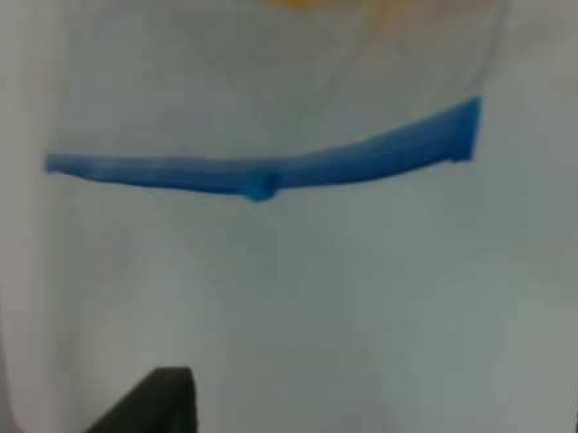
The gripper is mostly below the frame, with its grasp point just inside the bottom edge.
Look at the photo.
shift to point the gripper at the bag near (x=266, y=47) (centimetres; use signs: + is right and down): [-4.4, -1.2]
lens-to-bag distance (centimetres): 34.8
